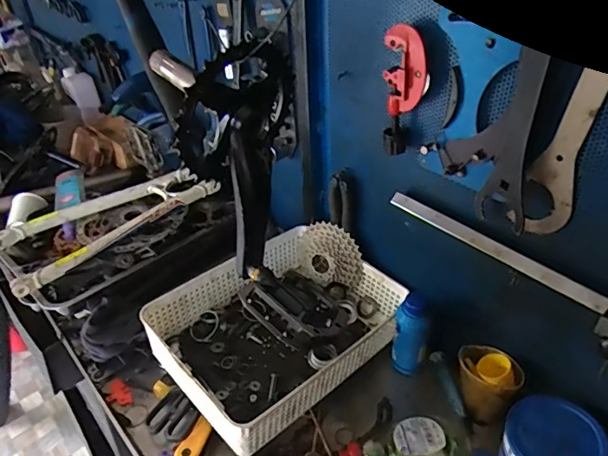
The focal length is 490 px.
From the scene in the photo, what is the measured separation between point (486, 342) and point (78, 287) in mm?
632

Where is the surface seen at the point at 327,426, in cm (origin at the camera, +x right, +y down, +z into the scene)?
(3.3, 27.7, 68.2)

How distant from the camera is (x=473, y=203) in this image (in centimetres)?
56.7

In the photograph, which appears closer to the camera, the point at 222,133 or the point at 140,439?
the point at 222,133

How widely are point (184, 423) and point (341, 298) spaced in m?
0.301

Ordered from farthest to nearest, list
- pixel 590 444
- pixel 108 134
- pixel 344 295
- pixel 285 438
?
pixel 108 134 → pixel 344 295 → pixel 285 438 → pixel 590 444

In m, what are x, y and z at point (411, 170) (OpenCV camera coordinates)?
(0.143, -0.076, 0.648)

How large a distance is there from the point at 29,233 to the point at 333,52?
614 millimetres

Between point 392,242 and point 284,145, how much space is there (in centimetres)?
24.7

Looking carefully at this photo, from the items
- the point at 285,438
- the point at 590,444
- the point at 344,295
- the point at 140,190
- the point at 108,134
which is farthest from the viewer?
the point at 108,134

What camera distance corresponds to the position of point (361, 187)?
0.728 m

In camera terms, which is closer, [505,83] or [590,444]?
[505,83]

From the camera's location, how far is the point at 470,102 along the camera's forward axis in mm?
518

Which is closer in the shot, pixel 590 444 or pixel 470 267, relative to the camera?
pixel 590 444

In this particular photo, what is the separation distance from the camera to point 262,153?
447mm

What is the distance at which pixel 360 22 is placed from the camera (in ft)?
1.991

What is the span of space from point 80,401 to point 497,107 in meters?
1.265

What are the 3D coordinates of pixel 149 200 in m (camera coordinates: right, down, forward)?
(-0.299, -0.053, 0.945)

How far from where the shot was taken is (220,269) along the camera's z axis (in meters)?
0.761

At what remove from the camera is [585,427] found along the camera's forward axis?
0.552 m

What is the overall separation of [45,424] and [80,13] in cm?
129.4

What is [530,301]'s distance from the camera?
63.6cm

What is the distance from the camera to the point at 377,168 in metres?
0.693
